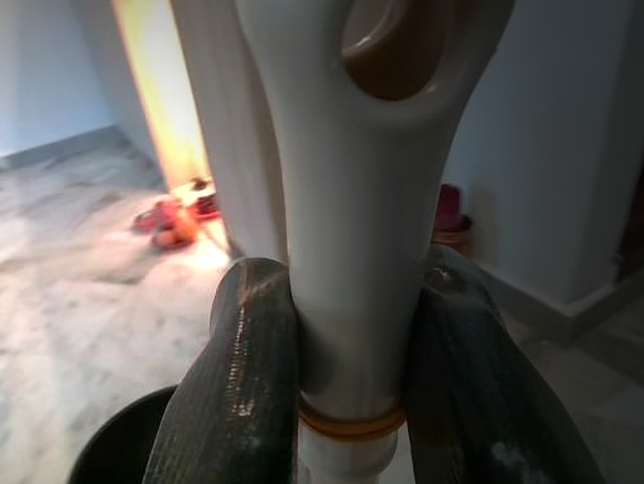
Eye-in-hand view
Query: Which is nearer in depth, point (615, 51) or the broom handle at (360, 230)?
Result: the broom handle at (360, 230)
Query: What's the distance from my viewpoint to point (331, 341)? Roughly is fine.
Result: 3 inches
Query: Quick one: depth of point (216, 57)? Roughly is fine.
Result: 42 inches
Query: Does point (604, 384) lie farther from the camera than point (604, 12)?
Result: yes
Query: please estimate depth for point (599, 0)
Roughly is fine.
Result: 33 inches
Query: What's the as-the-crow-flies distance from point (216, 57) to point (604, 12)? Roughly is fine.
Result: 28 inches
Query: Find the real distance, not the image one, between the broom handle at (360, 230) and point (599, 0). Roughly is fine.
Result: 38 inches
